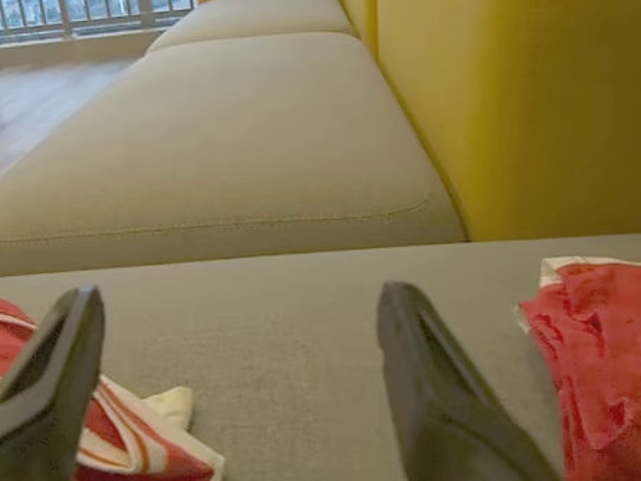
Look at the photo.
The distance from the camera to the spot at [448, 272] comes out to 18.1 in.
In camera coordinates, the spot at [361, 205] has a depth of 27.6 in.
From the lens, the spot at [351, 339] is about 15.1 in away.
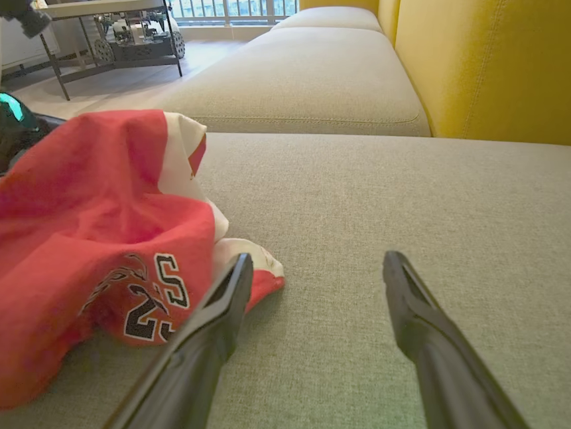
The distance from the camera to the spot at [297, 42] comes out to 43.2 in.
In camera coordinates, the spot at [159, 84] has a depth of 87.8 in.
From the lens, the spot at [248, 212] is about 10.4 in away.
